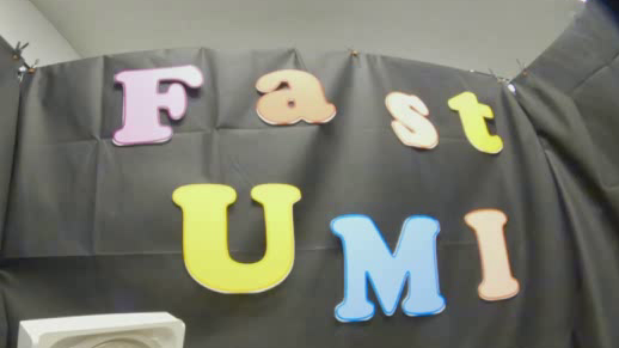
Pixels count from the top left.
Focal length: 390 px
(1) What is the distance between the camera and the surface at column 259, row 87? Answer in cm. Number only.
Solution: 124.7
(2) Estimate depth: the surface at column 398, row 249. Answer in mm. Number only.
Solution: 1055
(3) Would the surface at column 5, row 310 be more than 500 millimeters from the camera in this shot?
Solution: yes
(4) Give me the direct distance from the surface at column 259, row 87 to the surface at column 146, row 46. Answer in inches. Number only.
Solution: 84.7
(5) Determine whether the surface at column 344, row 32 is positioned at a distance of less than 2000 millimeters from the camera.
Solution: no
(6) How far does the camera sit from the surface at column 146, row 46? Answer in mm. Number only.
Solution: 2861
